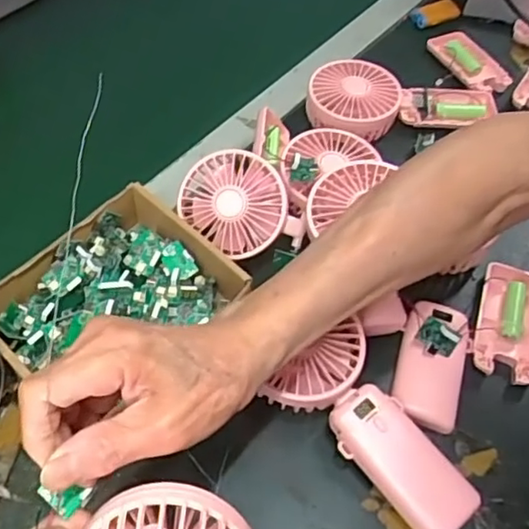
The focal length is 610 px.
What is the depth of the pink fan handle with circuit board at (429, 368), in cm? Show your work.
Endpoints: (445, 306), (422, 427)
Real span ≈ 8.9 cm
Span in the image = sqrt((445 - 422)^2 + (427 - 306)^2) = 123 px
Depth = focal length * real span / span in the image = 610 * 8.9 / 123 = 44.1 cm
